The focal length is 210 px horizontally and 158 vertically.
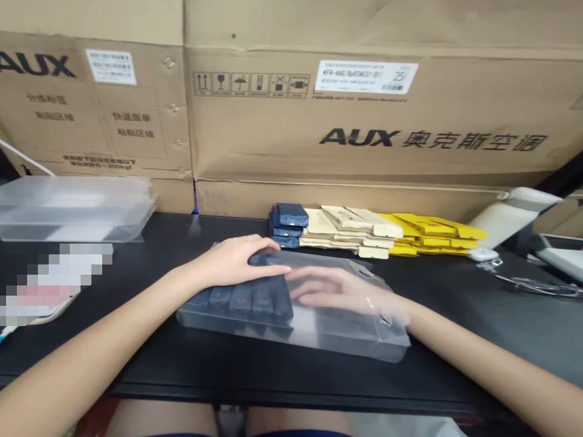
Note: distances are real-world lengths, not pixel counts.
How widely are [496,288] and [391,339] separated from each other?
312 millimetres

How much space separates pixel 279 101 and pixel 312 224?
29.1cm

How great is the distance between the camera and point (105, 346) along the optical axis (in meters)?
0.159

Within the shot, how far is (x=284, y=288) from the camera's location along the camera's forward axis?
27.5 centimetres

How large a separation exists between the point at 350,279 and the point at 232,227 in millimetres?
301

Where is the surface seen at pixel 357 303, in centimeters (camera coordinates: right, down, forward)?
(7.3, 13.3, 27.9)

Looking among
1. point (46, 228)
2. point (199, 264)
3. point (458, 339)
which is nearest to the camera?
point (199, 264)

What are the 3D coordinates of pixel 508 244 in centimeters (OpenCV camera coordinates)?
(48.0, 7.7, 62.0)

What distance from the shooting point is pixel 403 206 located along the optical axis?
0.563 metres

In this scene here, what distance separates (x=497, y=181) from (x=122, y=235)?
2.486 ft

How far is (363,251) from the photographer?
1.481 feet

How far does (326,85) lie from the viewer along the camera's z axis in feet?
1.130

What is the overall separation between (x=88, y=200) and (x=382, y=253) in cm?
59.2

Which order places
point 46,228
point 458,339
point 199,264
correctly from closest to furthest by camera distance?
point 199,264
point 458,339
point 46,228

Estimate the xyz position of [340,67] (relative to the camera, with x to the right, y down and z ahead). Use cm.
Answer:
(6.9, -29.6, 33.6)

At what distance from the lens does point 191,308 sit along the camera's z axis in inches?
8.81

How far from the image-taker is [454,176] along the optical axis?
511 mm

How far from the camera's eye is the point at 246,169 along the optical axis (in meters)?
0.425

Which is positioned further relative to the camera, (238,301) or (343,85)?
(343,85)

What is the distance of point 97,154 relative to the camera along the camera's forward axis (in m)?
0.346

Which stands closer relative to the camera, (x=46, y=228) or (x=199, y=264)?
(x=199, y=264)

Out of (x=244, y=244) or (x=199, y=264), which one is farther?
(x=244, y=244)

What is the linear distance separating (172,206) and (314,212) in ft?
1.089
